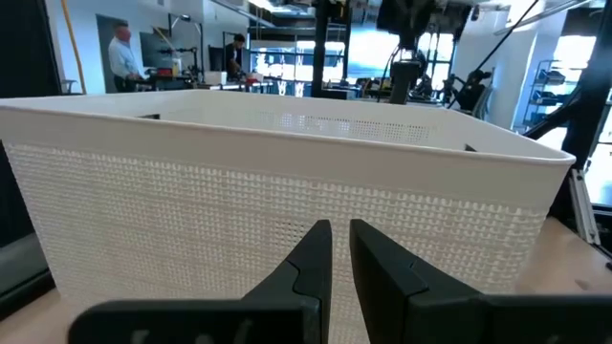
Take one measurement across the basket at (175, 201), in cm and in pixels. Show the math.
True span ≈ 32.1 cm
Edge pixels: (23, 198), (536, 236)
Apparent span = √((536 − 23)² + (236 − 198)²) = 514 px
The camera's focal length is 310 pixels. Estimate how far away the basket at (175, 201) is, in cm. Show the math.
Distance = focal length × true span / apparent span = 310 × 32.1 / 514 = 19.4 cm
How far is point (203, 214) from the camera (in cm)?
19.4
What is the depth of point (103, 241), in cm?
21.7
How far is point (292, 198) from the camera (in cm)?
17.8
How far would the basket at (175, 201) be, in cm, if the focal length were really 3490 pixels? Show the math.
Distance = focal length × true span / apparent span = 3490 × 32.1 / 514 = 218.0 cm
